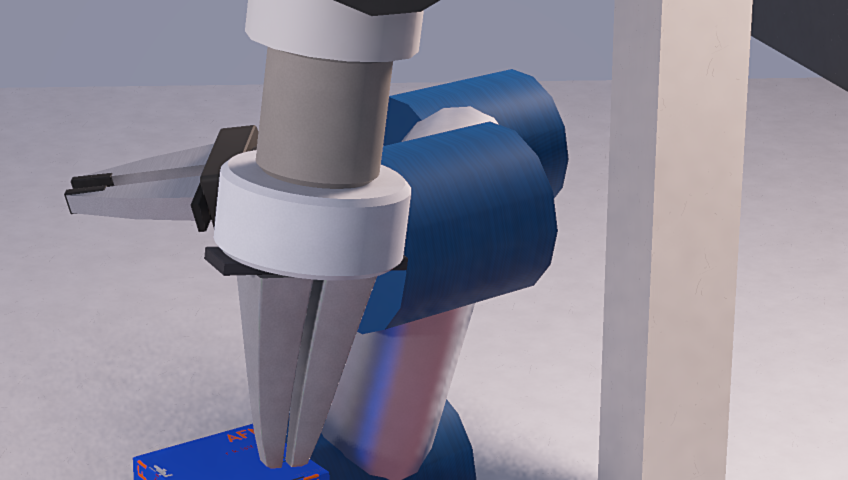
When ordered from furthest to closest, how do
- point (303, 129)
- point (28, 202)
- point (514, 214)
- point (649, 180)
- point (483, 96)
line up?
point (28, 202) → point (649, 180) → point (483, 96) → point (514, 214) → point (303, 129)

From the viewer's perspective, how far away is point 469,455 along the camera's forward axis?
1.37 meters

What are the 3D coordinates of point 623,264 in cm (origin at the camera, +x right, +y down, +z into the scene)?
(28.1, 3.4, 324.8)

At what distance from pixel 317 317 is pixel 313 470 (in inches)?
8.90

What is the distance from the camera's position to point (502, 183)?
4.096 ft

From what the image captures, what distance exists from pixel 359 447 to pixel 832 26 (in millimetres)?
4577

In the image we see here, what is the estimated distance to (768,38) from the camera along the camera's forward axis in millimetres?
6076

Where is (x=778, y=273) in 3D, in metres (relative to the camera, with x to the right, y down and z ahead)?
(0.694, 0.066, 4.521)

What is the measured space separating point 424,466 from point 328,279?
0.42 metres

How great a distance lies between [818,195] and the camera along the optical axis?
4.96 meters

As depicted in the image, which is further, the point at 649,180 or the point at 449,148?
the point at 649,180

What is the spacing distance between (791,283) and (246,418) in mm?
1192

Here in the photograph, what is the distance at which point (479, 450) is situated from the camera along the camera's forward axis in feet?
12.35

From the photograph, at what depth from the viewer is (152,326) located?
4.25m

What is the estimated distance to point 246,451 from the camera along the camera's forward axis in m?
1.22

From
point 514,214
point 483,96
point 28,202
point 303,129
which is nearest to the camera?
point 303,129

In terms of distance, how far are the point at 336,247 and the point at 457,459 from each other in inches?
17.35

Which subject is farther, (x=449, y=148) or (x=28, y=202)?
(x=28, y=202)

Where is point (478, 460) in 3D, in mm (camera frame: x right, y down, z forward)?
(88, 356, 3728)

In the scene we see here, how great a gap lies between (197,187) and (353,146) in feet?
1.99

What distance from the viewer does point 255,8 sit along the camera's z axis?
3.098 ft

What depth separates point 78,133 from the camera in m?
5.34
